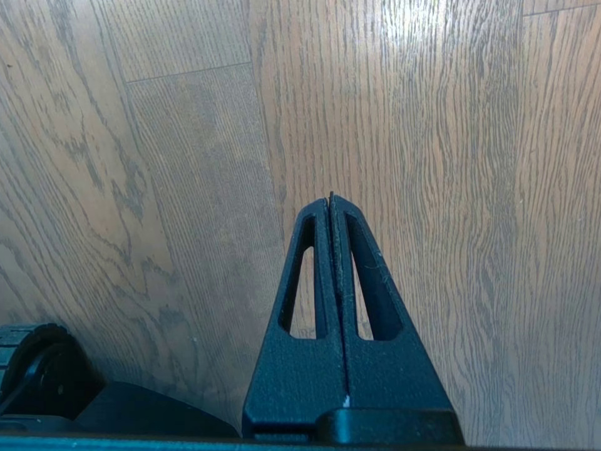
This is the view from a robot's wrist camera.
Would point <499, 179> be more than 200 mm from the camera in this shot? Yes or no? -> yes
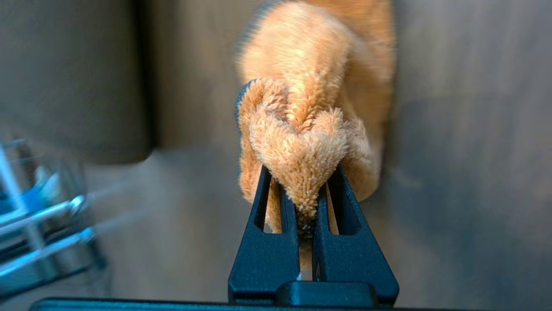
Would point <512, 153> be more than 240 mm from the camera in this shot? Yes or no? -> no
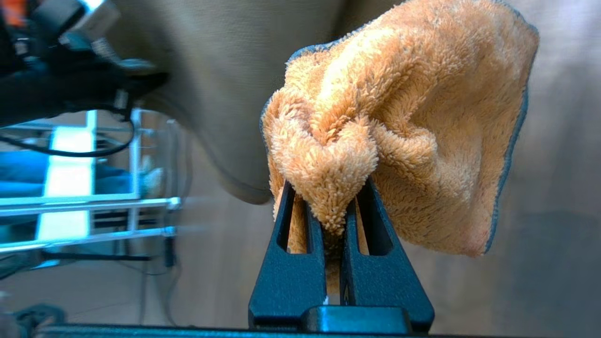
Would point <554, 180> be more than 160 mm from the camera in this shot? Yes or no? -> yes
